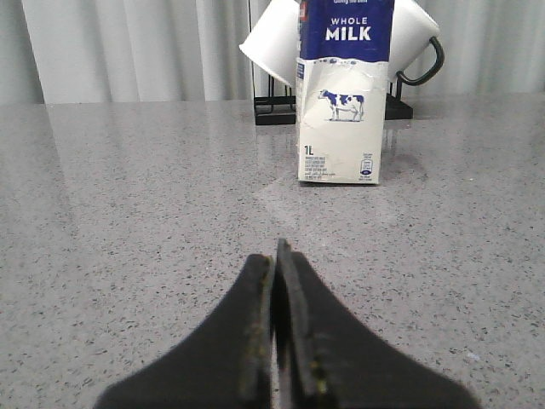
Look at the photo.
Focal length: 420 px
Estimate how far from the lens the spot at pixel [371, 273] is. about 10.2 inches
Which of these is closer to the viewer: the spot at pixel [31, 251] or the spot at pixel [68, 17]? the spot at pixel [31, 251]
i need the depth for the spot at pixel [137, 20] about 28.3 inches
is the spot at pixel [280, 262] behind the spot at pixel [189, 26] depth-wise no
What's the spatial distance between the spot at pixel [31, 251] and the spot at pixel [462, 42]? about 28.7 inches
Can you tell how far the spot at pixel [462, 42] is from the camera? about 29.0 inches
